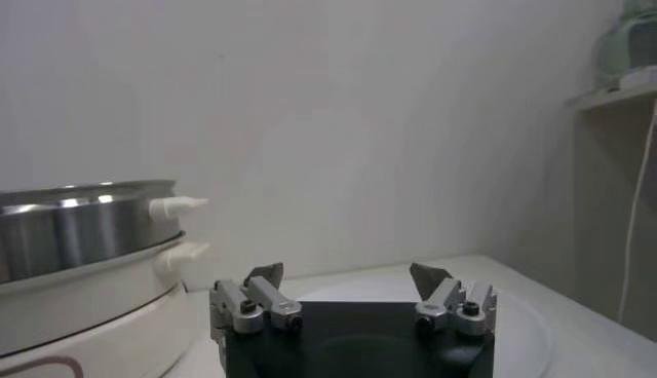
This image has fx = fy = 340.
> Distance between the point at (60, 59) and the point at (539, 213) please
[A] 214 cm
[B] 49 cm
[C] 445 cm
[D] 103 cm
[D]
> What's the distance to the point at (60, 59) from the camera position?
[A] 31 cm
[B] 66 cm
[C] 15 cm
[B]
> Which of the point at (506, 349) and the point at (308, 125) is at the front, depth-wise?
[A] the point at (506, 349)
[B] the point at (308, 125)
[A]
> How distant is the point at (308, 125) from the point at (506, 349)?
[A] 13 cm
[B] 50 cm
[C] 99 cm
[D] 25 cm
[B]
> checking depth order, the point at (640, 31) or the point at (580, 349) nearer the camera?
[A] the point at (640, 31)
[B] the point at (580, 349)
[B]
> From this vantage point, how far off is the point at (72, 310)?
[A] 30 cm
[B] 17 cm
[A]
